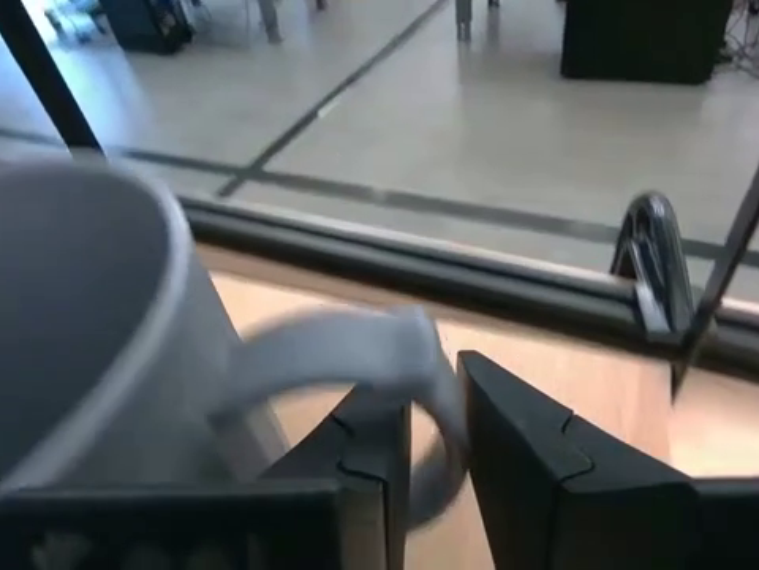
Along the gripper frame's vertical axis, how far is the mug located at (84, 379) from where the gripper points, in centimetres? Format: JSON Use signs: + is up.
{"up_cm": -0.5}
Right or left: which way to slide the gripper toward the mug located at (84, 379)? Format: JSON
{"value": "left"}
